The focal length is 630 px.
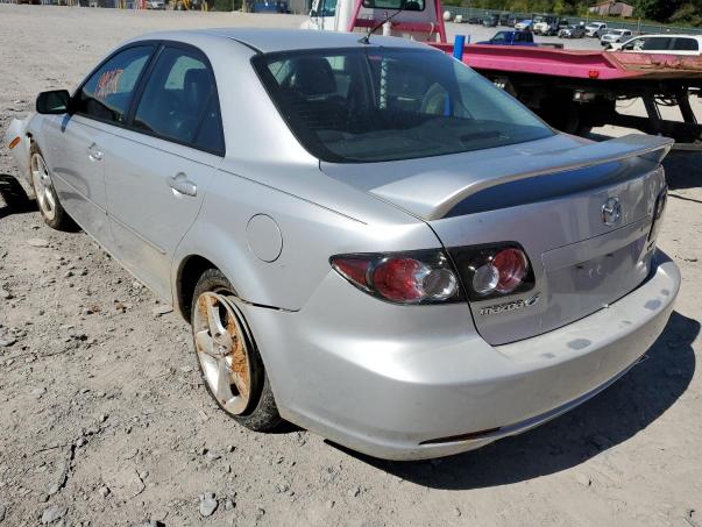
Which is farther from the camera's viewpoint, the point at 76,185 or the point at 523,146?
the point at 76,185

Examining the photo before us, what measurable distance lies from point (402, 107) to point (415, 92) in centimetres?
23

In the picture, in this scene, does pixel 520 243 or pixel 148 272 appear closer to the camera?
pixel 520 243

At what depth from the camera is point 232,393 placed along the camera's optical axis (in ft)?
8.95

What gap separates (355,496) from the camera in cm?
239

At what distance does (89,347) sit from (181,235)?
3.41ft

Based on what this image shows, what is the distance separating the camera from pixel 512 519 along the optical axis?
230 centimetres

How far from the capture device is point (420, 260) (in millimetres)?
1914

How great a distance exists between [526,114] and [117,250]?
2.39 metres

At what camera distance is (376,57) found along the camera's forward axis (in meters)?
3.10

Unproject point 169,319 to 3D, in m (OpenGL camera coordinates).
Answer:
(-1.06, -0.33, -3.67)

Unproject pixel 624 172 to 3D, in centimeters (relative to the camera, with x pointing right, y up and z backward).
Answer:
(104, 35, -240)

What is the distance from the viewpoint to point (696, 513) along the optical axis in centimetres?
235

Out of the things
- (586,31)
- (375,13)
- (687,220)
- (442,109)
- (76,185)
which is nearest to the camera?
(442,109)

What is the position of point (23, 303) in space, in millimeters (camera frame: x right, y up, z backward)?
(-1972, -238, -3794)

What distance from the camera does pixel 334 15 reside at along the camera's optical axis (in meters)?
11.6

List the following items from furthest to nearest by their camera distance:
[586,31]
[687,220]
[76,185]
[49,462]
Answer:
[586,31] → [687,220] → [76,185] → [49,462]

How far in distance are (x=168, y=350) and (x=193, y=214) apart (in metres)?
1.01

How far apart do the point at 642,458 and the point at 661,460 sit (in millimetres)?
80

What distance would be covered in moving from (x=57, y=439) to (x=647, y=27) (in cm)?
6769

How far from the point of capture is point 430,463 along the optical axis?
2566 millimetres

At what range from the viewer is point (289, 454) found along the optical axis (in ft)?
8.54
